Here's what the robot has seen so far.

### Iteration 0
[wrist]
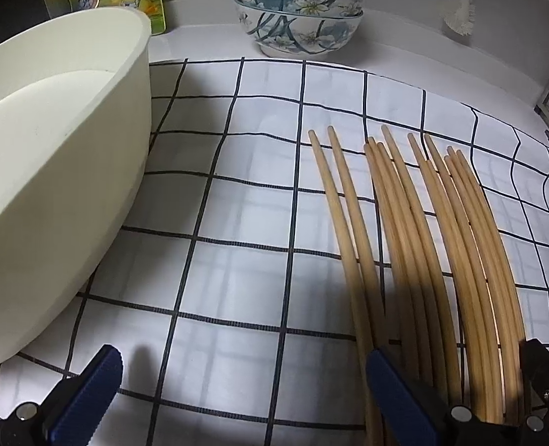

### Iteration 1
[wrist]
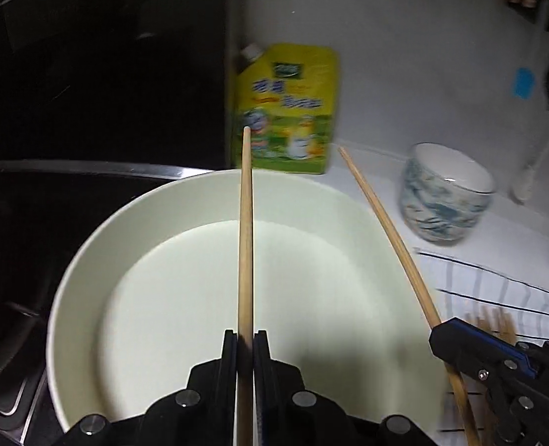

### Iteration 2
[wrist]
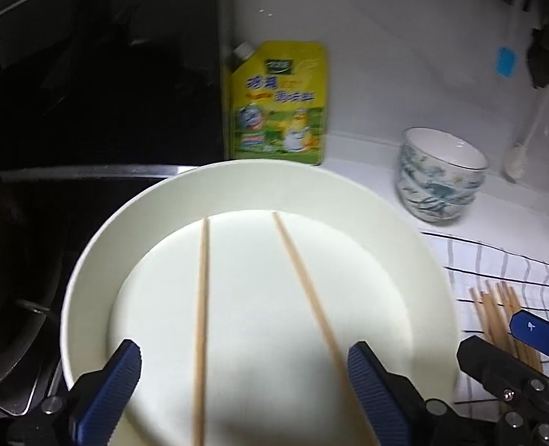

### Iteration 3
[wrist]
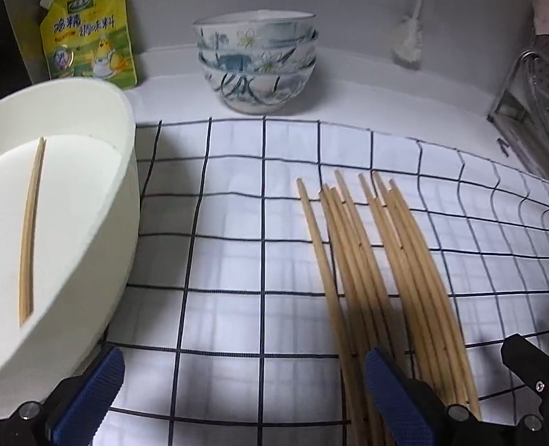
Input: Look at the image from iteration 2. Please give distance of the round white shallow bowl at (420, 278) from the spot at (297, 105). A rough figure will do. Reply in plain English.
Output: The distance separating the round white shallow bowl at (420, 278) and the spot at (297, 105) is roughly 0.27 m.
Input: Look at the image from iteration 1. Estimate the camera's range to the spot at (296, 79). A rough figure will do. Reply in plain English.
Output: In camera coordinates, the spot at (296, 79) has a depth of 0.36 m.
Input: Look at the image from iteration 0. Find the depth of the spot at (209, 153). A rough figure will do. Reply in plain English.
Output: The camera is separated from the spot at (209, 153) by 0.18 m.
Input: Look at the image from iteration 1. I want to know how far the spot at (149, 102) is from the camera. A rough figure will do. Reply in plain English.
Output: The camera is separated from the spot at (149, 102) by 0.32 m.
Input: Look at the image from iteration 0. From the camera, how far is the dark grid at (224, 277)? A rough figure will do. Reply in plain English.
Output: The distance between the lens and the dark grid at (224, 277) is 0.14 m.
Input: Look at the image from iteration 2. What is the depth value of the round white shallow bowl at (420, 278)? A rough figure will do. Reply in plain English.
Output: The image puts the round white shallow bowl at (420, 278) at a depth of 0.24 m.
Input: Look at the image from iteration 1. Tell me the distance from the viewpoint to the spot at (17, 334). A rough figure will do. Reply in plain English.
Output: The spot at (17, 334) sits 0.17 m from the camera.
